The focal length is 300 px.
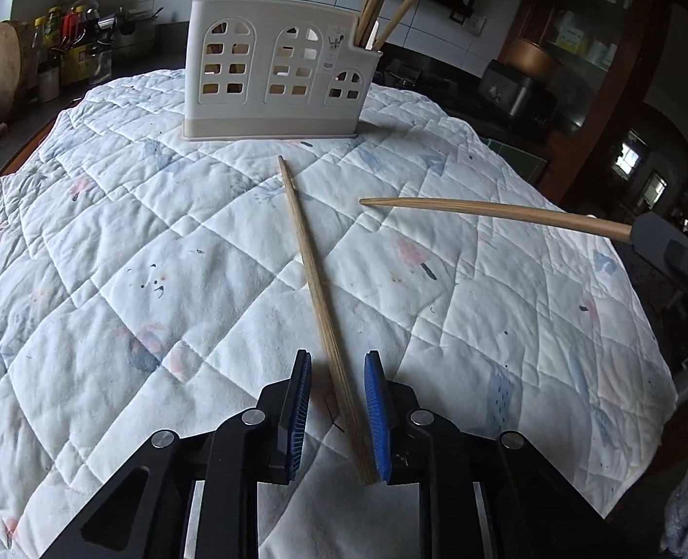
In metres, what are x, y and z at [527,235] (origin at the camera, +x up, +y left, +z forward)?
(0.048, -0.197, 0.279)

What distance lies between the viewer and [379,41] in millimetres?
227

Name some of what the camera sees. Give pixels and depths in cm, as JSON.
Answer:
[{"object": "utensil holder", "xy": [281, 81], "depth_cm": 22.6}, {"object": "cloth", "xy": [270, 294], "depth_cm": 15.0}]

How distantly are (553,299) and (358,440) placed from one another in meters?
0.21

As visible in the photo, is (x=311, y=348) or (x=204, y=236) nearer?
(x=311, y=348)

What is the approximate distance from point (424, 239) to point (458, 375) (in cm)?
10.7

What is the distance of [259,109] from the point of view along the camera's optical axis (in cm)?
24.0

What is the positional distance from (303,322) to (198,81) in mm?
225

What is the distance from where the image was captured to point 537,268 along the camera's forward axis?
24.2 centimetres

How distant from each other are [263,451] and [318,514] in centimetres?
5.1

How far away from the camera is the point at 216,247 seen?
16.0 centimetres

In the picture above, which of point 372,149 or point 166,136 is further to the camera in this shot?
point 372,149

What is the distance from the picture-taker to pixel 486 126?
78.4 cm

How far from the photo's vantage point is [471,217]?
10.42 inches

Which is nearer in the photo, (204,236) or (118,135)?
(204,236)

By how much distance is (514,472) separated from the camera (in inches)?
2.06

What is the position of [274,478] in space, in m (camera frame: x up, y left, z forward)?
(-0.050, 0.018, 0.063)

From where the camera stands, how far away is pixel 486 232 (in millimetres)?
254
